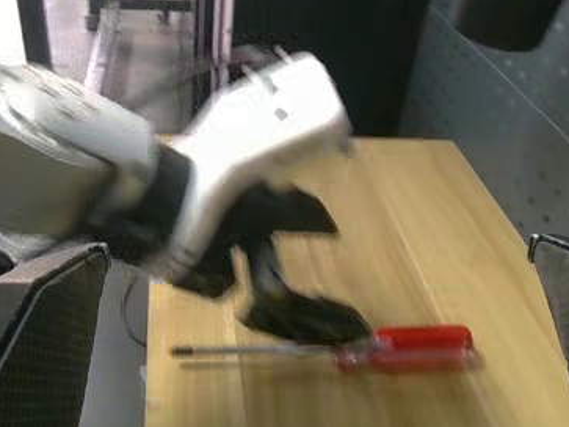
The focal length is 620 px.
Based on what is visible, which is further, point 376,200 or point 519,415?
point 376,200

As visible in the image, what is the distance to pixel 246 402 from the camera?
0.326 meters

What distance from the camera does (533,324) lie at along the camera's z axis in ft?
1.300

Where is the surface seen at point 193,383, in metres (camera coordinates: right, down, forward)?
(-0.049, 0.092, 0.333)

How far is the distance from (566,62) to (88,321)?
1.362ft

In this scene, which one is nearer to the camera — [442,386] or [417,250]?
[442,386]

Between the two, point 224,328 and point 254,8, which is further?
point 254,8

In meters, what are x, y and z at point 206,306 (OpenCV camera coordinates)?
(-0.048, 0.057, 0.378)

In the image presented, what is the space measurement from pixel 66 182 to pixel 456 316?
0.260m

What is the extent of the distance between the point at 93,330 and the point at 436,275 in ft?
1.160

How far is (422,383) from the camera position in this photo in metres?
0.347

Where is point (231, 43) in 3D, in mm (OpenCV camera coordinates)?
(-70, -223, 804)

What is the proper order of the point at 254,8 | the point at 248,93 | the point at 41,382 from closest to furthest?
the point at 41,382 → the point at 248,93 → the point at 254,8

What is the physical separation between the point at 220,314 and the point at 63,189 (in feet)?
0.521

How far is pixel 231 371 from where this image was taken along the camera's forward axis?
34.1 centimetres

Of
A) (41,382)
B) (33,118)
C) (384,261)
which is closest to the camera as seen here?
(41,382)

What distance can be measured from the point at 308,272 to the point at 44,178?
217mm

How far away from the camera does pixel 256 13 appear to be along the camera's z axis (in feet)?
2.552

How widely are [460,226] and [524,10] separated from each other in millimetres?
175

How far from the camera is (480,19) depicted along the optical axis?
0.367 m

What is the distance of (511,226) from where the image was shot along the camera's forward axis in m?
0.482

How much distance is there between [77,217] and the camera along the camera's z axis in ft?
0.839

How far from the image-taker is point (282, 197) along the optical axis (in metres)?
0.299
